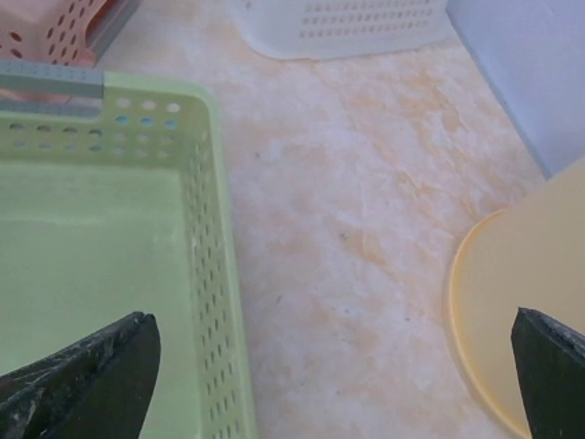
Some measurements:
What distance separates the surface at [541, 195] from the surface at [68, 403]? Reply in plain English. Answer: From the surface at [541, 195] to the surface at [68, 403] it is 16.1 inches.
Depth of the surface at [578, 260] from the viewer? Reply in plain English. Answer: The distance from the camera to the surface at [578, 260] comes out to 14.4 inches.
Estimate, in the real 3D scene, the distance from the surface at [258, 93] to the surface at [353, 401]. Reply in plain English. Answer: The surface at [258, 93] and the surface at [353, 401] are 11.1 inches apart.
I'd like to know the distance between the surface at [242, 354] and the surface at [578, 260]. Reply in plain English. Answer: A straight line from the surface at [242, 354] to the surface at [578, 260] would be 8.7 inches long.
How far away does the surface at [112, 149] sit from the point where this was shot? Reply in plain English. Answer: The picture puts the surface at [112, 149] at a depth of 16.2 inches.
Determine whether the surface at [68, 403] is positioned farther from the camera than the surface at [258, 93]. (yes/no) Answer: no
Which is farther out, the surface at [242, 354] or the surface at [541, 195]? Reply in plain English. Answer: Of the surface at [242, 354] and the surface at [541, 195], the more distant from the viewpoint is the surface at [541, 195].
